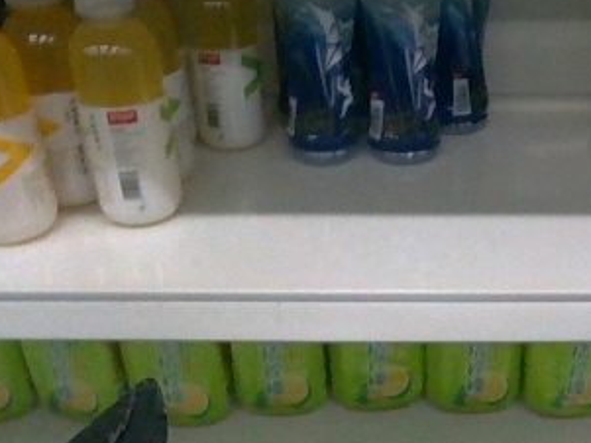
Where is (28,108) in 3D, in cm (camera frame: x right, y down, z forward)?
(-19.6, -8.4, 61.9)

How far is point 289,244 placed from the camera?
0.622 m

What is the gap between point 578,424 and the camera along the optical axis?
771 mm

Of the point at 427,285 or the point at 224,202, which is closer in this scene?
the point at 427,285

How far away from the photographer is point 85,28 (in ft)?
1.966

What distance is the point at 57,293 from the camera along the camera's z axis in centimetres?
58.8

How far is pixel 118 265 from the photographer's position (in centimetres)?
61.2

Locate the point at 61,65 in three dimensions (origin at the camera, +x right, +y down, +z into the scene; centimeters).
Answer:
(-17.9, -12.2, 64.5)

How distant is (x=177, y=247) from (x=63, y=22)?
0.199 m

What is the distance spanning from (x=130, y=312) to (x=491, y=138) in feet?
1.284

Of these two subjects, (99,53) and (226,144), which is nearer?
(99,53)

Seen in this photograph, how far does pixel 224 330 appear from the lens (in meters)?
0.573

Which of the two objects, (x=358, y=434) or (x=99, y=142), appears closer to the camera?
(x=99, y=142)

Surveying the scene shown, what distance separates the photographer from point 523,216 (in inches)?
24.88

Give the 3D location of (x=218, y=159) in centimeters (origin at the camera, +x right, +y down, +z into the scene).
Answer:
(-7.0, -5.9, 76.2)

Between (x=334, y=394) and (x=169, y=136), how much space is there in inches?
13.23

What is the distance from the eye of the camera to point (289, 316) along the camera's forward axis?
56.2 cm

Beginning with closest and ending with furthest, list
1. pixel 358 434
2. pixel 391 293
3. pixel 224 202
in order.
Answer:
pixel 391 293, pixel 224 202, pixel 358 434

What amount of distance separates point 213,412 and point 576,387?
0.365 meters

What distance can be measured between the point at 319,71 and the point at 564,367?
1.206 ft

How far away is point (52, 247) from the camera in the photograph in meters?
0.643

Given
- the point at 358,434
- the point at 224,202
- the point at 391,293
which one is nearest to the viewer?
the point at 391,293

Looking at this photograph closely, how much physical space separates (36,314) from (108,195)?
0.110 metres
